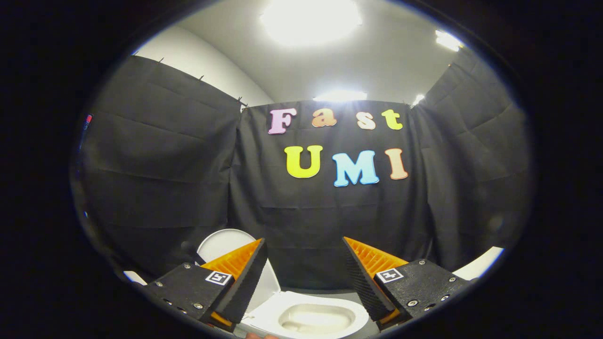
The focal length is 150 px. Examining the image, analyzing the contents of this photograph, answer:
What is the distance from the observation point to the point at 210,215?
1.00m

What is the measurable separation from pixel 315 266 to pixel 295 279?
23.3cm

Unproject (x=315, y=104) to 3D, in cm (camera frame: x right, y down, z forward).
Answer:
(10.0, -88.3, 150.7)

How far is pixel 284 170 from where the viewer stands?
4.304 ft

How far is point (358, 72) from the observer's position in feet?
6.93

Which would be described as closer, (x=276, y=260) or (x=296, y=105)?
(x=276, y=260)

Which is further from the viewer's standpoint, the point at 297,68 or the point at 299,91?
the point at 299,91

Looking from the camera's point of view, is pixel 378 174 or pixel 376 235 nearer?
pixel 376 235

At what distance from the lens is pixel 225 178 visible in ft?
4.08

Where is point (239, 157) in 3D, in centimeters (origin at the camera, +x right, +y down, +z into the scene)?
(-62.9, -19.9, 134.6)

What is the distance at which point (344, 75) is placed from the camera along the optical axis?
2262 mm

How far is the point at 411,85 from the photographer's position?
202.1cm

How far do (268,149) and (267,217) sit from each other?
0.69 m

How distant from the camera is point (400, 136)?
49.50 inches

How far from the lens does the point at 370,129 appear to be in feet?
4.38

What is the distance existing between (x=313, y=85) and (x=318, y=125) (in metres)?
2.01

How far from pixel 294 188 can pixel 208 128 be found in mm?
977
